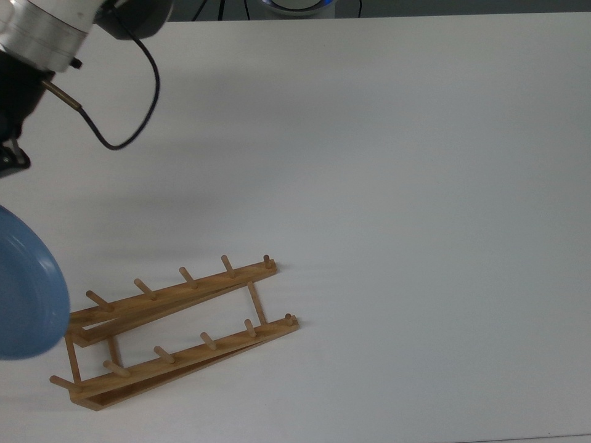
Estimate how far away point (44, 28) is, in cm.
49.6
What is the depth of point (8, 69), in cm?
50.3
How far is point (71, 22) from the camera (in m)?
0.515
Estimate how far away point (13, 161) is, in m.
0.528
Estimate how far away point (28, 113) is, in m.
0.543
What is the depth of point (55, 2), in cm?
49.2
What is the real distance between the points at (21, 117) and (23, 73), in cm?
4.8
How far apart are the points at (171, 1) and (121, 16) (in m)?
0.061
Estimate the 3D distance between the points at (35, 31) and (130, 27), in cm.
14.0
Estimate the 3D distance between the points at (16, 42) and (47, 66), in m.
0.043
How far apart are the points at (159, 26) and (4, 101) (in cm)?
20.0
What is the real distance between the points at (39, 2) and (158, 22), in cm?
15.2
